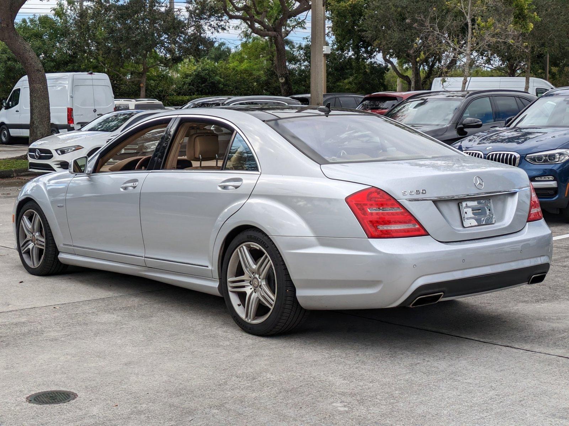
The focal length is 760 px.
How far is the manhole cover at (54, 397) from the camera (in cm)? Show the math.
Endpoints: (26, 398), (77, 395)
Actual span ~ 25.8 cm
Apparent span = sqrt((77 - 26)**2 + (398 - 395)**2) = 51 px
Distance = focal length * actual span / apparent span = 760 * 25.8 / 51 = 384.5 cm
